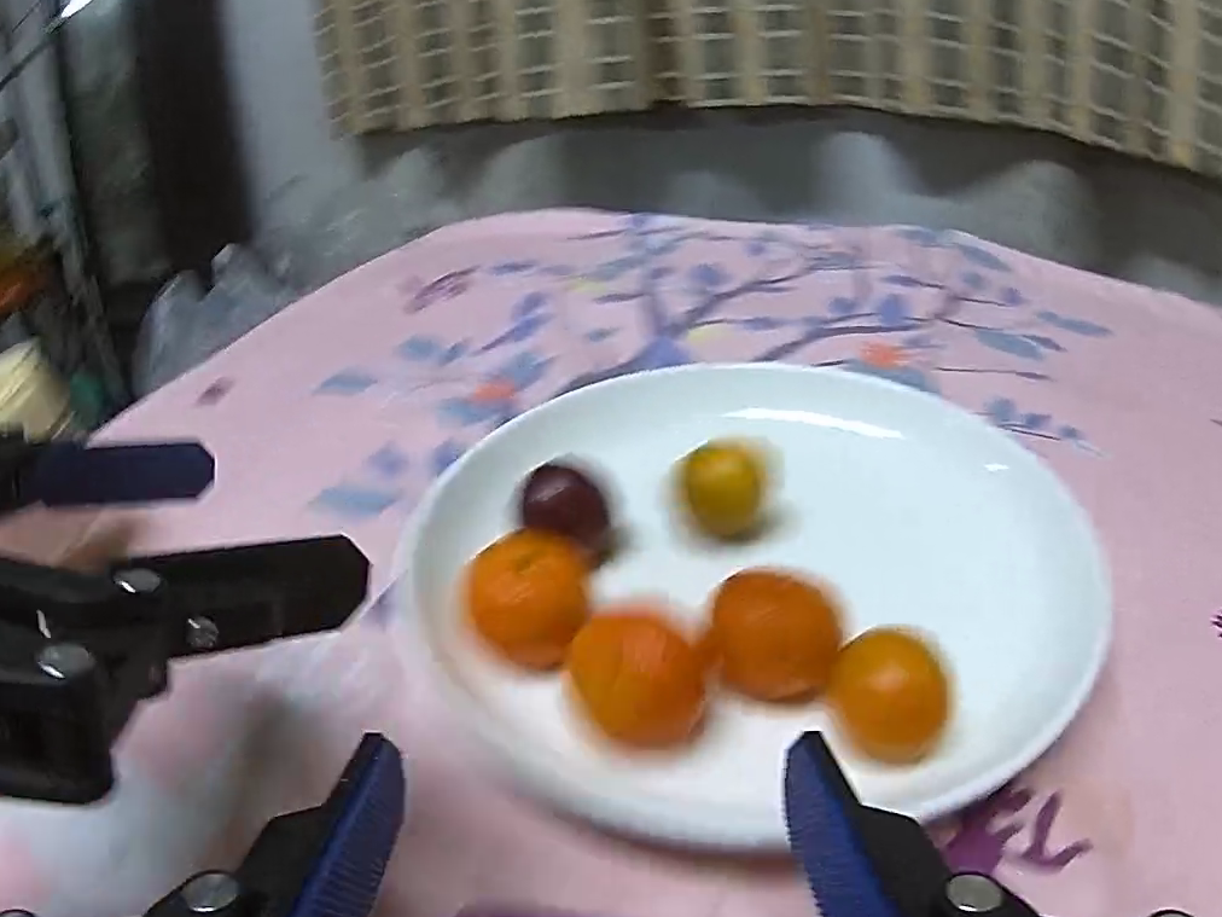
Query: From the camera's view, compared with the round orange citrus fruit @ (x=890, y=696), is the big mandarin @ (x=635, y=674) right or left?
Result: left
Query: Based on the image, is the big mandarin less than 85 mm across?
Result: yes
